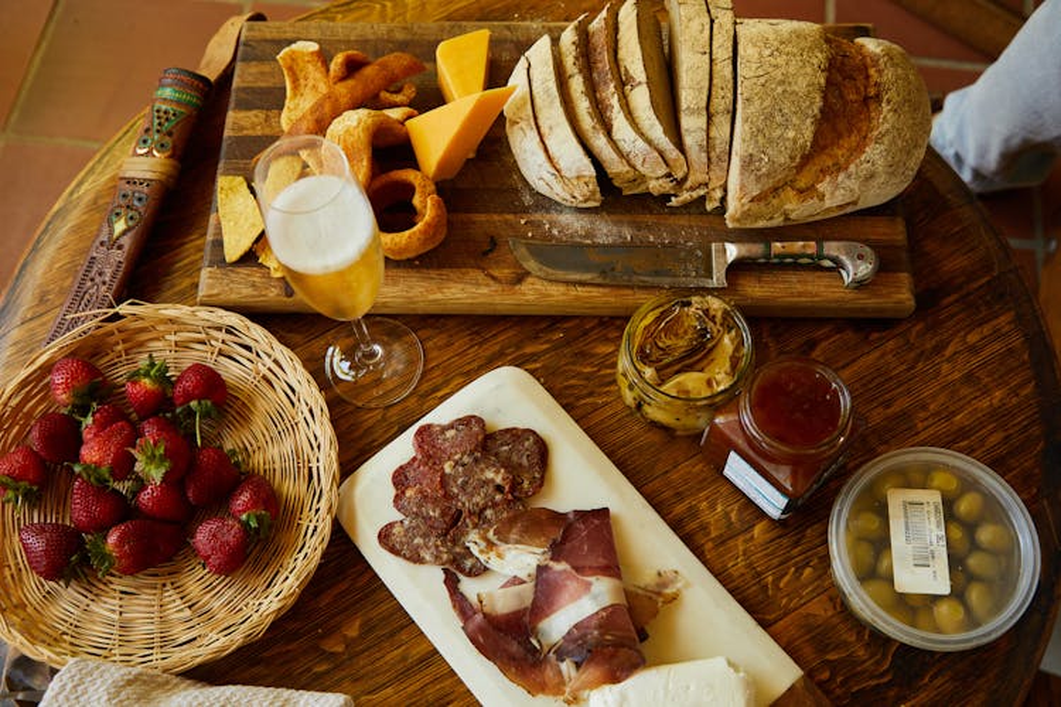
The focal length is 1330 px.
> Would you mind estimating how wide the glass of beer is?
0.059 m
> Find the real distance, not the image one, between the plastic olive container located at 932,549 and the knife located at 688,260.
0.253 m
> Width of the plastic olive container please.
0.120 m
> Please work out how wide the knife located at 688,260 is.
0.029 m
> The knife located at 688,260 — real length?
0.246 m
